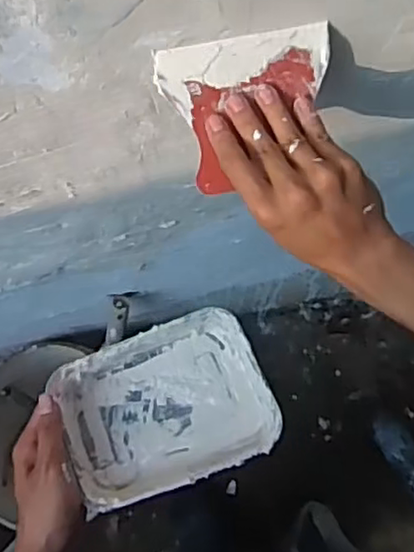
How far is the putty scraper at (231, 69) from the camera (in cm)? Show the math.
Edges: (153, 80), (330, 49)
Physical span ≈ 12.8 cm
Apparent span = sqrt((330 - 153)^2 + (80 - 49)^2) = 180 px
Focal length ≈ 650 px
Distance = focal length * physical span / apparent span = 650 * 12.8 / 180 = 46.2 cm
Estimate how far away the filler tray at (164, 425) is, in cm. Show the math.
Edges: (66, 446), (260, 367)
Physical span ≈ 17.7 cm
Apparent span = sqrt((260 - 66)^2 + (446 - 367)^2) = 209 px
Distance = focal length * physical span / apparent span = 650 * 17.7 / 209 = 55.0 cm
